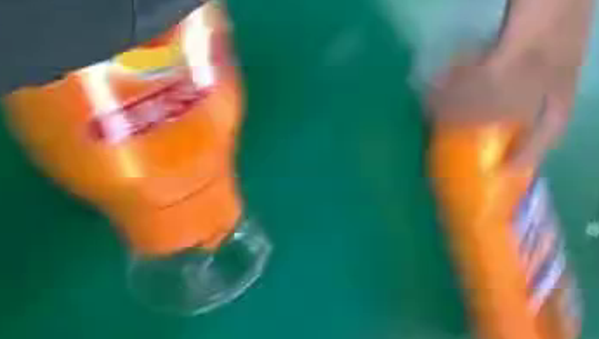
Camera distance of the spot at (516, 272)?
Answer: 50.3cm
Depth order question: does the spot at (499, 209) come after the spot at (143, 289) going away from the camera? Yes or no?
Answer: Yes
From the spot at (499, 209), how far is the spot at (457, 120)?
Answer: 6.7cm
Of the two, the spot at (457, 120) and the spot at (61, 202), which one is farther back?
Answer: The spot at (457, 120)
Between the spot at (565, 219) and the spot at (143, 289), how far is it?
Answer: 46.1cm
